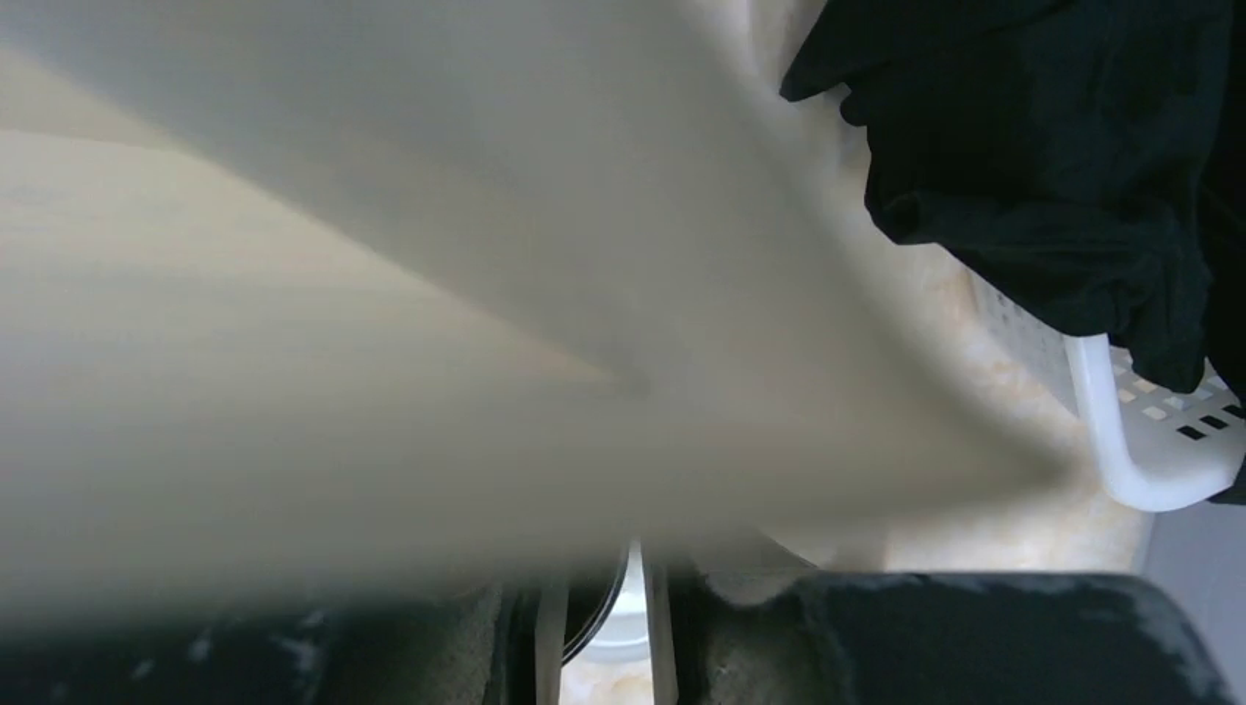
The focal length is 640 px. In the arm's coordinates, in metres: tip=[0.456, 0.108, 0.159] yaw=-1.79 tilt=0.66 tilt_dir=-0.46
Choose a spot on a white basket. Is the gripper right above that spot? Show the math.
White basket: pixel (1165, 436)
Where the gripper would land: (557, 333)
Error right in the image ≈ 0.230 m
Error up in the image ≈ -0.032 m
Image right, in the arm's axes = (cos(yaw), sin(yaw)) = (cos(-1.79), sin(-1.79)) = (-0.217, -0.976)
Image up, in the arm's axes = (-sin(yaw), cos(yaw)) = (0.976, -0.217)
Move = error right * image right + error up * image up = 0.230 * (-0.217, -0.976) + (-0.032) * (0.976, -0.217) = (-0.081, -0.218) m
Target = tip + move = (0.456, 0.108) + (-0.081, -0.218) = (0.375, -0.110) m
Distance to move = sqrt((-0.081)^2 + (-0.218)^2) = 0.233 m
Lined up (within 0.02 m)? 0.233 >= 0.02, so no
